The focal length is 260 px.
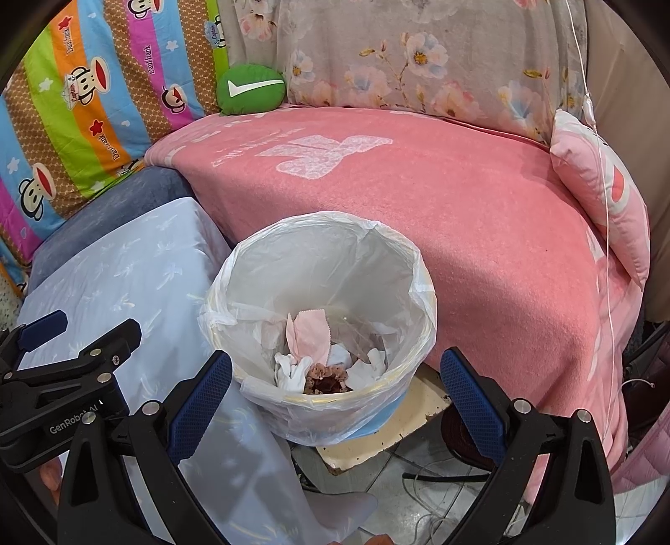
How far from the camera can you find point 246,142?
607 mm

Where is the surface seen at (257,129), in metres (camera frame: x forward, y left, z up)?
(0.707, 0.255, 0.491)

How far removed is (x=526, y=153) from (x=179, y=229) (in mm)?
853

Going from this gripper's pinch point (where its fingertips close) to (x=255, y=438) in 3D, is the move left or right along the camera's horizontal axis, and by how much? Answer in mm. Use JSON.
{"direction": "left", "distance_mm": 69}

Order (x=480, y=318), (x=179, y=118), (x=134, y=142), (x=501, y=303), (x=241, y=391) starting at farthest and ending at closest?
(x=179, y=118) > (x=134, y=142) > (x=480, y=318) > (x=501, y=303) > (x=241, y=391)

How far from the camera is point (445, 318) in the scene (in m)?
0.317

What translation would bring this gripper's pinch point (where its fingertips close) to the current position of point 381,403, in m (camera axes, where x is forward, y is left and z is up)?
(0.084, -0.039, -0.073)

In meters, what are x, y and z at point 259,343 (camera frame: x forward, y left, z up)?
(0.355, 0.111, -0.089)

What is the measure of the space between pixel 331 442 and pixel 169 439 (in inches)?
8.64

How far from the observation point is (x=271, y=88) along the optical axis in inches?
37.99

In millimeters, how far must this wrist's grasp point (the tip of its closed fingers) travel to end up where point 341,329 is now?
302

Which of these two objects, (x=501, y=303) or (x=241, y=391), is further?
(x=501, y=303)

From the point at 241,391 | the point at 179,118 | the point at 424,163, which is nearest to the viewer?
the point at 241,391

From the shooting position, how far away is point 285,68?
92.1 cm

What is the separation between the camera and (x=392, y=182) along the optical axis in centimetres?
38.3

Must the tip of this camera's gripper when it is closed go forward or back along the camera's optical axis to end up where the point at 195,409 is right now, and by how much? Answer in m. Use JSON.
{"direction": "back", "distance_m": 0.057}

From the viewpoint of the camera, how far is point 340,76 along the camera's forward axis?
0.809 meters

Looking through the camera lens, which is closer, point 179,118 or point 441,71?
point 441,71

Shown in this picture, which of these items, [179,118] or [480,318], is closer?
[480,318]

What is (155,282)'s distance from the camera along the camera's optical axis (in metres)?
0.313

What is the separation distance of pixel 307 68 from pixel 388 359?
3.781ft

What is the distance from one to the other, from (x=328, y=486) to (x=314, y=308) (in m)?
0.659

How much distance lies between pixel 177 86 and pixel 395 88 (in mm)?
950

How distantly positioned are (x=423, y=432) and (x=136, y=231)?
1.035 meters

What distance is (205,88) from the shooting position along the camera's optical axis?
2.872 ft

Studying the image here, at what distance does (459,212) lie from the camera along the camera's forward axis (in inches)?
12.55

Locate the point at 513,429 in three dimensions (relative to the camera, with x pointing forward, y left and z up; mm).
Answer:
(58, -55, -46)
